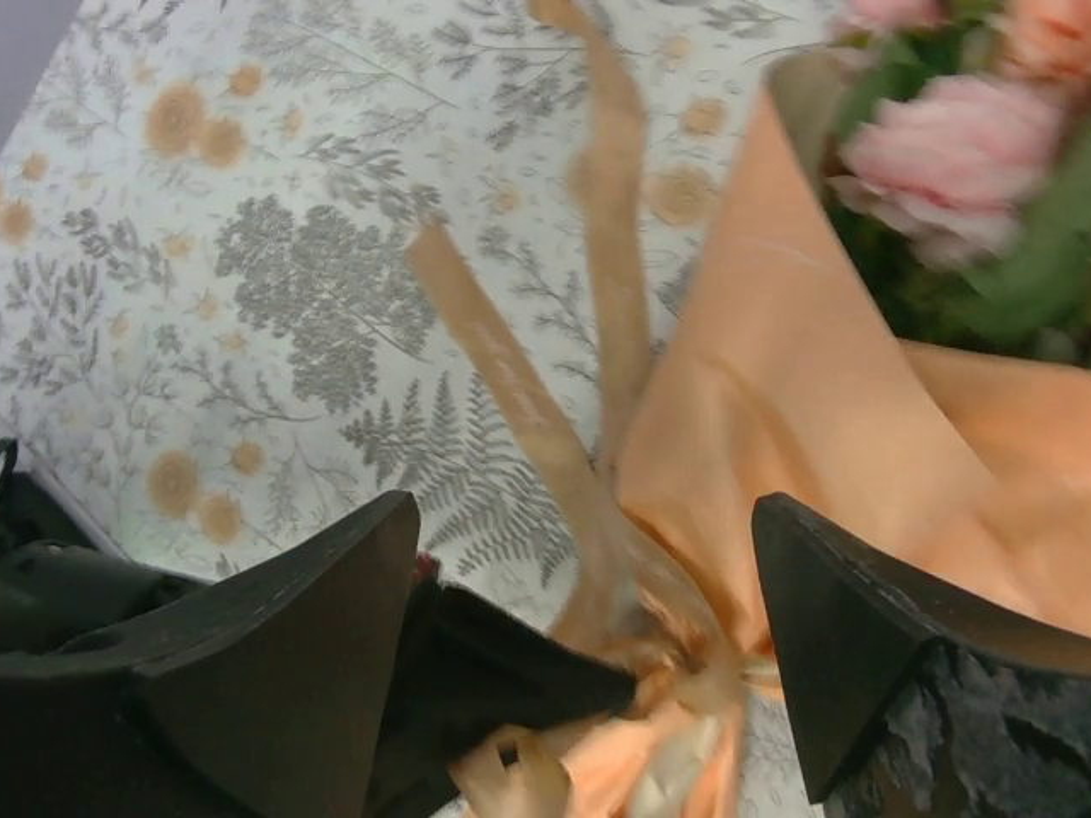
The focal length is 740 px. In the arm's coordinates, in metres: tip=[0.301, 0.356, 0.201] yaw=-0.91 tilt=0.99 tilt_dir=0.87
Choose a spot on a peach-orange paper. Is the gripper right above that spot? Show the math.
Peach-orange paper: at (1079, 489)
Spot straight below the gripper: (692, 494)
Error right in the picture: about 0.124 m
Error up in the picture: about 0.001 m
Picture right, in the arm's axes = (cos(yaw), sin(yaw)) = (cos(-0.91), sin(-0.91)) = (0.614, -0.790)
Picture up, in the arm's axes = (-sin(yaw), cos(yaw)) = (0.790, 0.614)
Move = error right * picture right + error up * picture up = 0.124 * (0.614, -0.790) + 0.001 * (0.790, 0.614) = (0.077, -0.097) m
Target = tip + move = (0.301, 0.356) + (0.077, -0.097) = (0.378, 0.259) m
Length of the move = sqrt(0.077^2 + (-0.097)^2) = 0.124 m
Lined up (within 0.02 m)? 0.124 >= 0.02, so no
